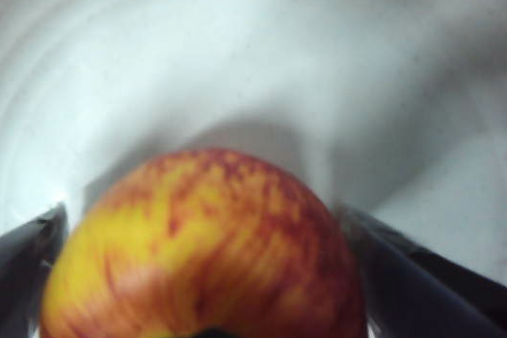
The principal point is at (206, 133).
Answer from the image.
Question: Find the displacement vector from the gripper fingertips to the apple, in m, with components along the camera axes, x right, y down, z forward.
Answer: (0.001, -0.006, -0.058)

